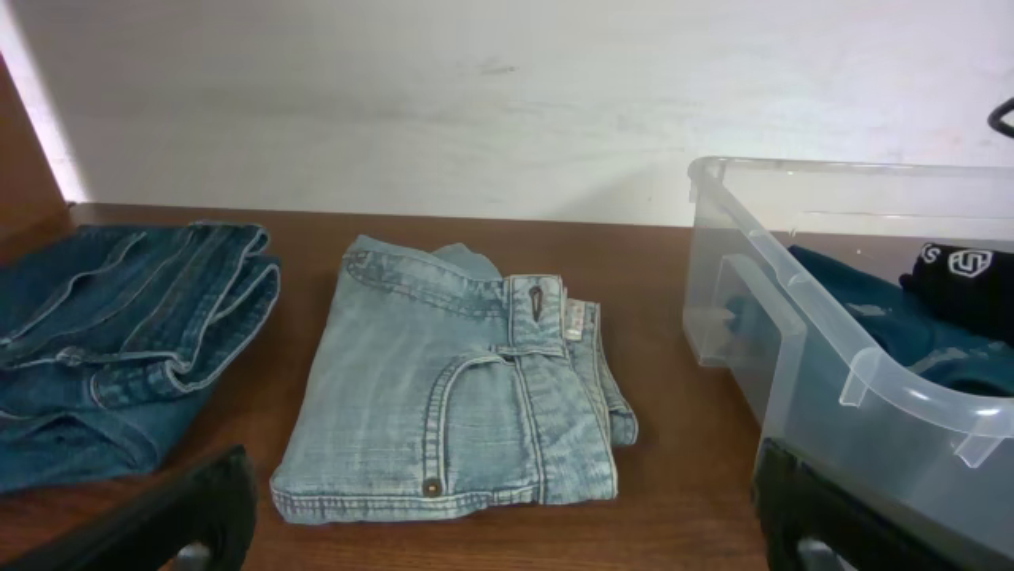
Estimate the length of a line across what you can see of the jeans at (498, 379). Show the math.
True size ~ 19.4 cm
Opposite edges: (309, 379), (613, 379)
Size in the image = 613 - 309 = 304 px
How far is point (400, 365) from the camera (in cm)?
32.1
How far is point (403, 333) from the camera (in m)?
0.356
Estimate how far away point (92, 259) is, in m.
0.407
